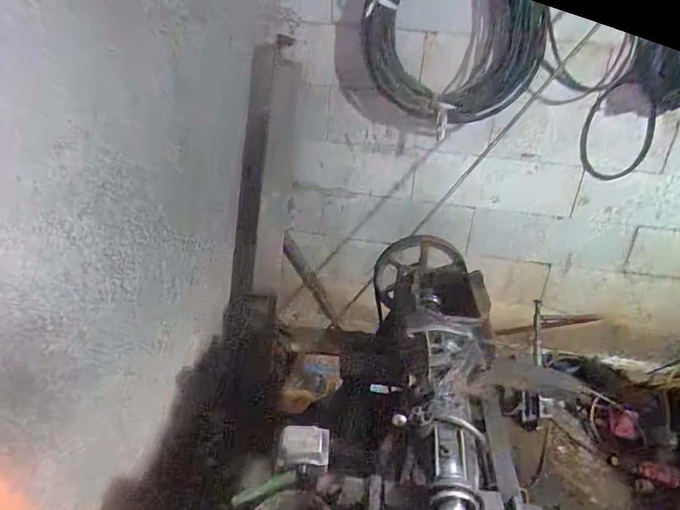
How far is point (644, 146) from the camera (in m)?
1.591
